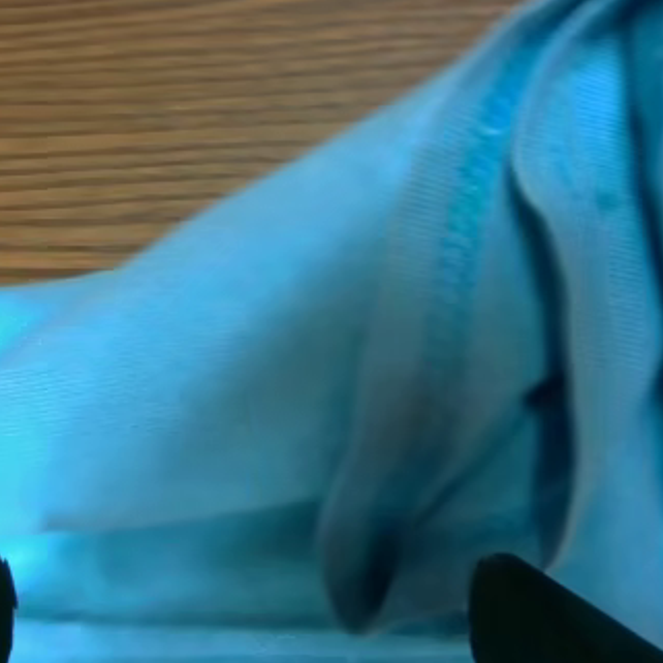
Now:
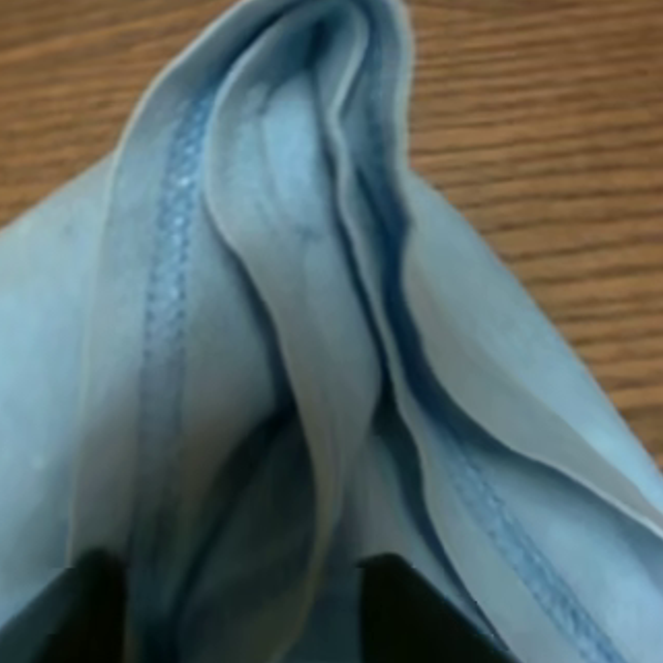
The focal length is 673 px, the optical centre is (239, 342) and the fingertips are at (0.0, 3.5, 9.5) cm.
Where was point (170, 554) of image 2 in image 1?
[429, 480]
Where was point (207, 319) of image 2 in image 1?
[493, 273]
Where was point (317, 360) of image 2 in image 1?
[598, 328]
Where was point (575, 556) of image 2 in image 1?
out of view
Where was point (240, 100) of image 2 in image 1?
[566, 54]
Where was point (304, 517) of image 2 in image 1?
[559, 479]
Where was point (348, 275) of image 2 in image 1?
[645, 247]
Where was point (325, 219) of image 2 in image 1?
[624, 184]
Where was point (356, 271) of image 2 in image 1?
[659, 243]
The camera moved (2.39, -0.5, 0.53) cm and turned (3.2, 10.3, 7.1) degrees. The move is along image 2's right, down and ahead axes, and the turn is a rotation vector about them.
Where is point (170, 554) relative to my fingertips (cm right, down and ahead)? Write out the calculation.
In image 1: (429, 480)
Lens distortion: small
Without the rotation = (429, 480) rotated by (-3.2, -10.3, -7.1) degrees = (322, 497)
Disparity in x = 322 - 170 = 152 px
Pixels from centre = 322 - 239 = 83 px
Depth = (focal length × move right - pixels from centre × move ahead) / disparity = (673 × 2.39 - 83 × 0.53) / 152 = (1608.47 - 43.99) / 152 = 1564.48 / 152 = 10.3 cm
Right of the camera = (x - centre x) × depth / focal length = (170 - 239) × 10.3 / 673 = -1.1 cm
Down from the camera = (y - centre y) × depth / focal length = (554 - 342) × 10.3 / 673 = 3.2 cm
Offset = (right, down, depth) - fingertips = (-1.1, 3.2, 10.3) - (0.0, 3.5, 9.5) = (-1.1, -0.3, 0.8) cm
Would closing now pinch that exact spot? maybe
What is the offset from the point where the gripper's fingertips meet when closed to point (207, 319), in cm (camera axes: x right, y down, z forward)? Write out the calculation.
In image 1: (493, 273)
Lens distortion: small
Without the rotation = (493, 273) rotated by (-3.2, -10.3, -7.1) degrees = (354, 291)
Disparity in x = 354 - 207 = 147 px
Pixels from centre = 354 - 239 = 115 px
Depth = (focal length × move right - pixels from centre × move ahead) / disparity = (673 × 2.39 - 115 × 0.53) / 147 = (1608.47 - 60.95) / 147 = 1547.52 / 147 = 10.5 cm
Right of the camera = (x - centre x) × depth / focal length = (207 - 239) × 10.5 / 673 = -0.5 cm
Down from the camera = (y - centre y) × depth / focal length = (319 - 342) × 10.5 / 673 = -0.4 cm
Offset = (right, down, depth) - fingertips = (-0.5, -0.4, 10.5) - (0.0, 3.5, 9.5) = (-0.5, -3.9, 1.0) cm
Would closing now pinch that exact spot? no
